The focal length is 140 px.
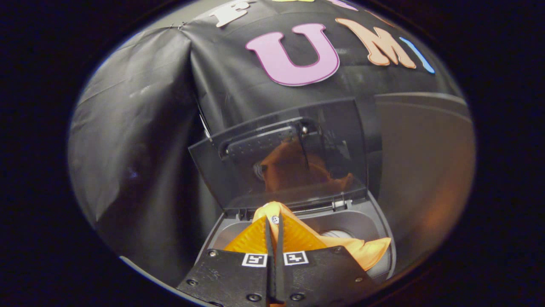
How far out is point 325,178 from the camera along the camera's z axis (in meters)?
0.228

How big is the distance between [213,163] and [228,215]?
0.523ft

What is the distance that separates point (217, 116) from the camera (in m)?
0.421

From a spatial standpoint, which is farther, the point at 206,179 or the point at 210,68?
the point at 210,68

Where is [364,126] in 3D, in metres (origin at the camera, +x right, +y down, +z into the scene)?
(0.303, -0.129, 0.399)

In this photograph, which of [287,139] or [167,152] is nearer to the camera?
[287,139]

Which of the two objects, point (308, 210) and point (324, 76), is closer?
point (308, 210)

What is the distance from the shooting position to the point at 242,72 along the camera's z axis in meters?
0.393

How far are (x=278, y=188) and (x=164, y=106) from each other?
0.418 meters

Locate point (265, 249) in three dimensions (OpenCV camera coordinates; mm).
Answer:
(-7, 70, 76)

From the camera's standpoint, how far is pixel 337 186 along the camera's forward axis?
0.227 metres

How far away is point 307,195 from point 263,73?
1.454 ft

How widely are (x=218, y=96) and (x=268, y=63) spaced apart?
214mm

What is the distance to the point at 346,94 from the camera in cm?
36.3

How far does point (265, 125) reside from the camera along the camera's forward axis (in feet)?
0.683

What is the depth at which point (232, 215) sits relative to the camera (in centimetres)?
30.3

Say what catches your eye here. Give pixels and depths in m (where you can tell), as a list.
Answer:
- tinted translucent raised lid (281, 157): 0.228 m
- crinkled black cloth wall (140, 128)
- grey-brown panel (425, 179)
- bright orange garment (298, 238): 0.089 m
- open washing machine (374, 230): 0.149 m

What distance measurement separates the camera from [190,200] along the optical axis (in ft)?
1.184
